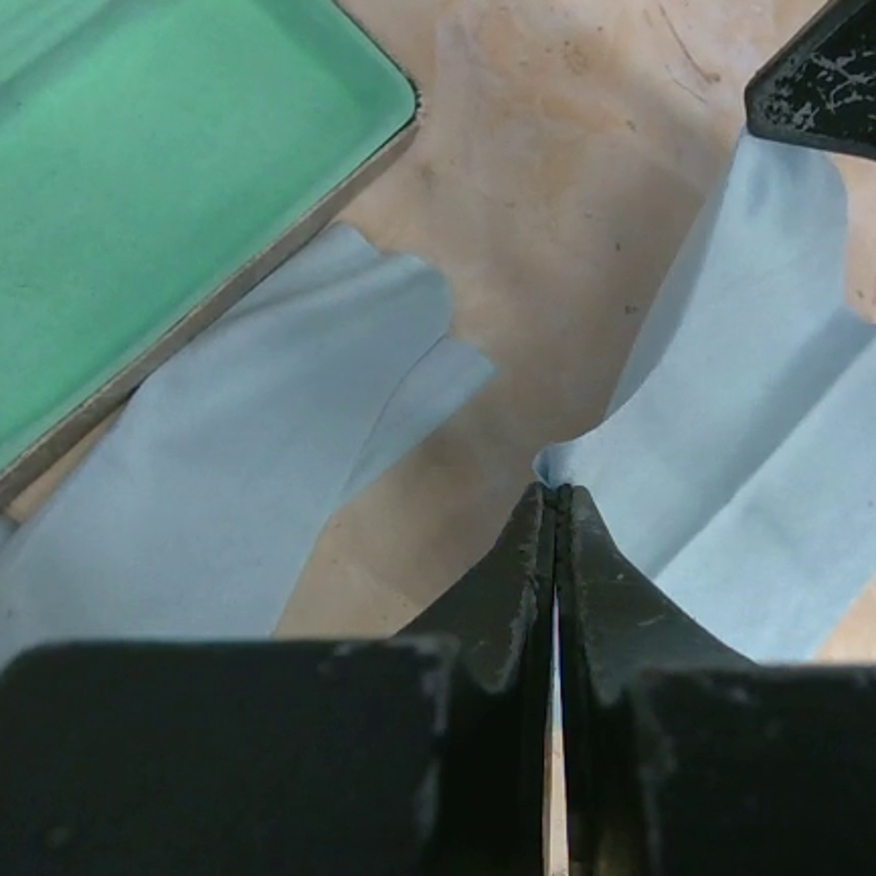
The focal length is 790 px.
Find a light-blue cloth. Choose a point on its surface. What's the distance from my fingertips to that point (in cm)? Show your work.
Where the fingertips would meet: at (559, 507), depth ~ 14.9 cm
Light-blue cloth: at (177, 535), depth ~ 16.1 cm
Ahead = object depth - fingertip depth = 16.1 - 14.9 = 1.2 cm
Right of the fingertips ~ -7.8 cm
Down from the fingertips ~ 0.7 cm
Distance = sqrt(ahead**2 + right**2 + down**2) = sqrt(1.2**2 + (-7.8)**2 + 0.7**2) = 7.9 cm
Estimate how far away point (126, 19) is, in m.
0.178
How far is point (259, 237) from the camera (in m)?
0.168
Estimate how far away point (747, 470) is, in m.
0.207
